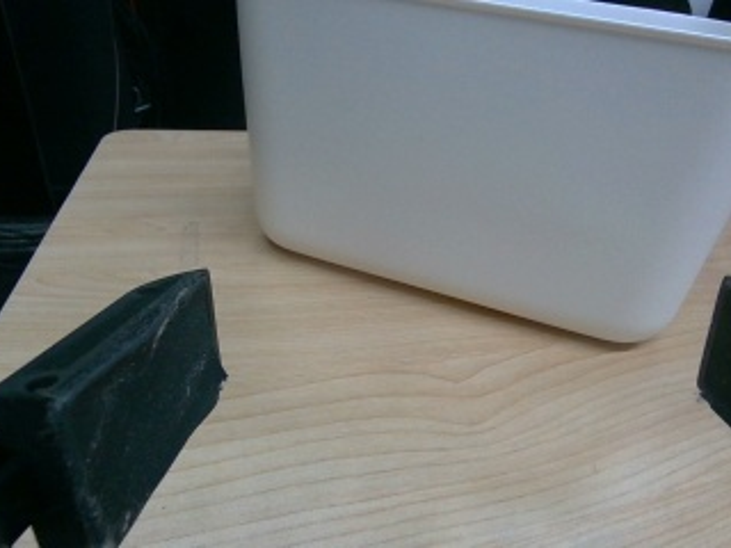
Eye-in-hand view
Comparing the spot at pixel column 179, row 85 and the spot at pixel column 494, row 138, the more distant object is the spot at pixel column 179, row 85.
Of the spot at pixel column 517, row 147 and the spot at pixel column 346, row 332, the one farther from the camera is the spot at pixel column 346, row 332.
In this image, the depth of the spot at pixel column 499, row 313 is roughly 27 cm.
